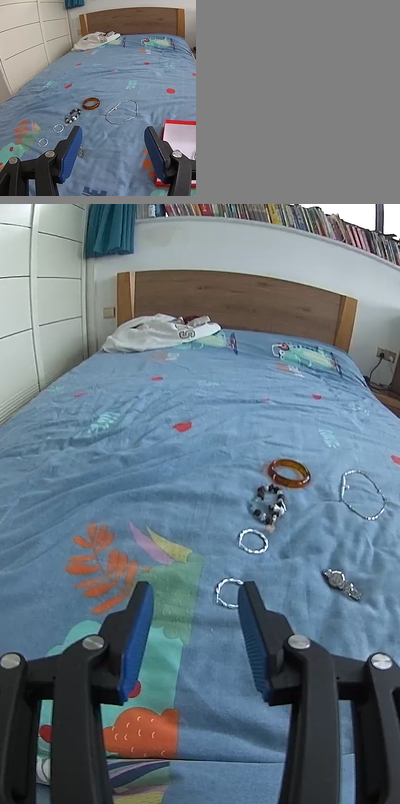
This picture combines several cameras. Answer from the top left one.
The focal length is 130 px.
The extra depth of pixel (91,25) over pixel (31,25) is 0.5 meters.
From the lens, pixel (52,59) is about 1.8 meters away.
Measured point to point, pixel (31,25) and pixel (179,96) are 1.7 meters apart.
The camera sees pixel (179,96) at a depth of 0.5 meters.
Looking at pixel (111,163) and pixel (95,17), the camera sits closer to pixel (111,163).
Relative to the camera, pixel (80,93) sits at a depth of 0.7 meters.
